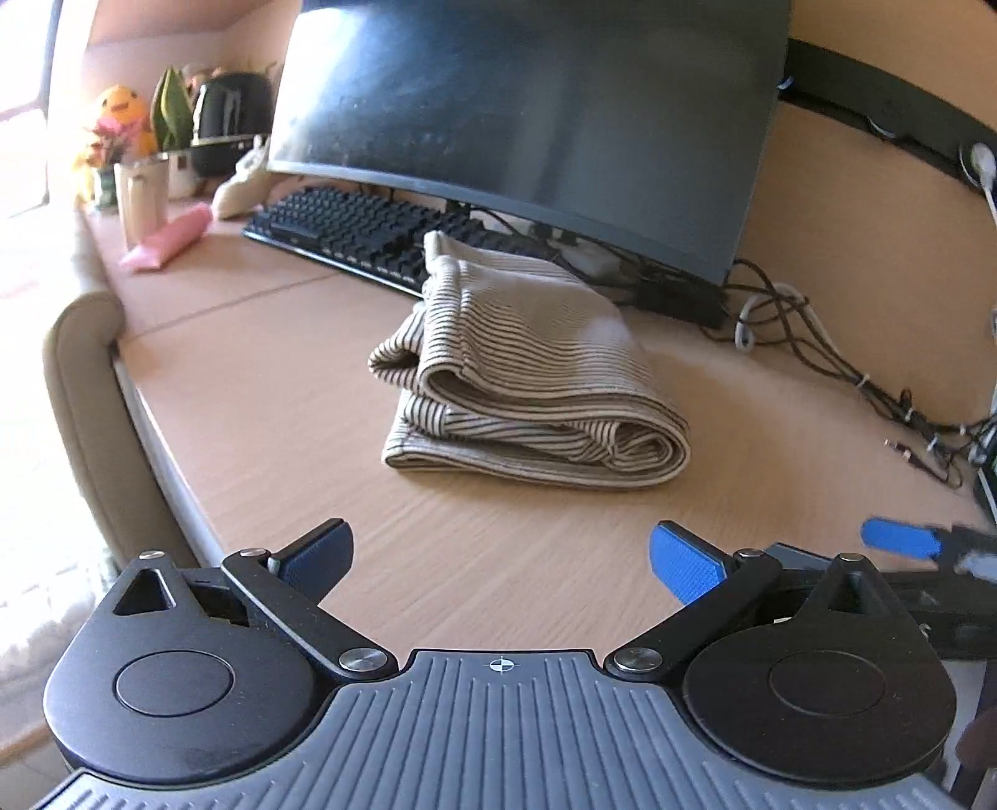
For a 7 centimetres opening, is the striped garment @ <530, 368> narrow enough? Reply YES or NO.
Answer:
NO
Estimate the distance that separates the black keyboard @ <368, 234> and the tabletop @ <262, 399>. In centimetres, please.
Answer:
I get 27.9 centimetres.
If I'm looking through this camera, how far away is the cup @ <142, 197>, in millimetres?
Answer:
I'd say 456 millimetres.
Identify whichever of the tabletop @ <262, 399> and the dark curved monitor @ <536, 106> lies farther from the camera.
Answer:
My answer is the dark curved monitor.
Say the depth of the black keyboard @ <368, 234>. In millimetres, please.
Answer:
I'd estimate 491 millimetres.
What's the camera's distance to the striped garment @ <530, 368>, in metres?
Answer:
Looks like 0.238 metres.
